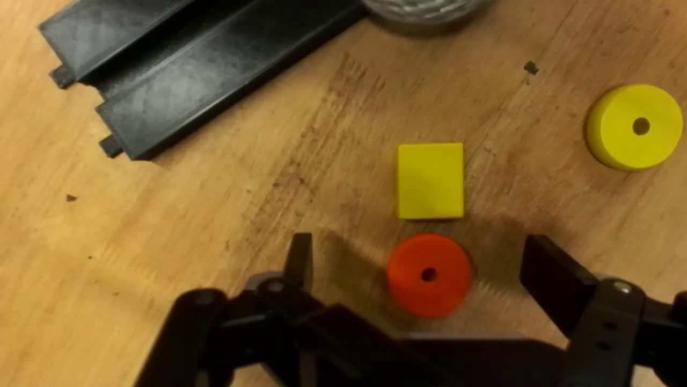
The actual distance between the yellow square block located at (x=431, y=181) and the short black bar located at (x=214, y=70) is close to 10 centimetres.
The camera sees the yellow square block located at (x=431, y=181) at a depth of 17 centimetres.
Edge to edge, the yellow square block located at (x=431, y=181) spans 3 centimetres.
